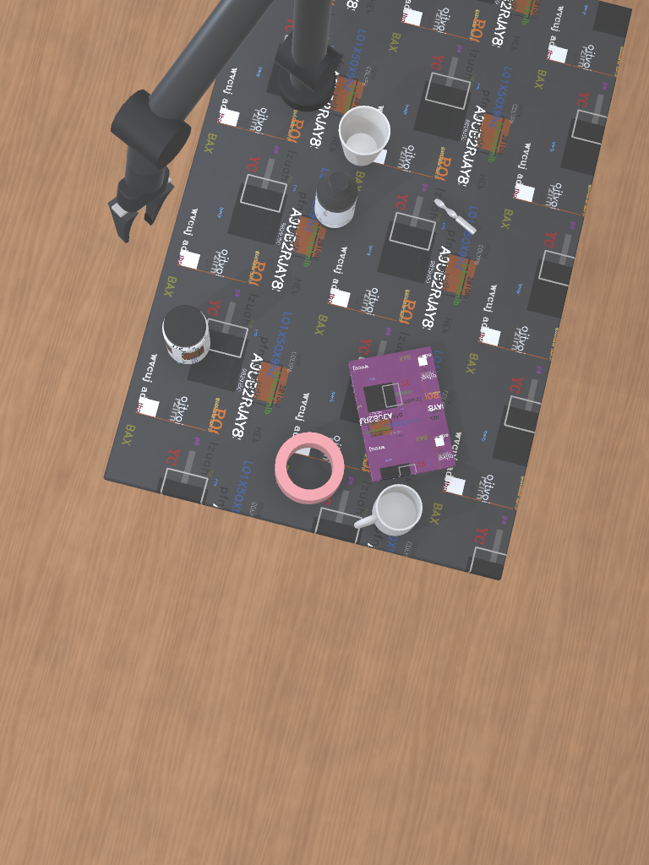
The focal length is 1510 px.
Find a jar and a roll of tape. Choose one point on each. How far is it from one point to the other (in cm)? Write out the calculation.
Jar: pixel (186, 334), depth ≈ 238.1 cm
Roll of tape: pixel (319, 445), depth ≈ 244.2 cm
Difference across the image ≈ 27.4 cm
Depth difference = 244.2 - 238.1 = 6.1 cm
Total distance = sqrt(difference across the image^2 + depth difference^2) = sqrt(27.4^2 + 6.1^2) = 28.1 cm
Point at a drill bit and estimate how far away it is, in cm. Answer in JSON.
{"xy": [457, 218], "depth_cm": 255.5}
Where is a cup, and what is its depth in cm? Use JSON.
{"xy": [363, 134], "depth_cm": 258.0}
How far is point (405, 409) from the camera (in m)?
2.485
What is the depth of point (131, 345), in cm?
333.6
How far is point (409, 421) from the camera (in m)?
2.482
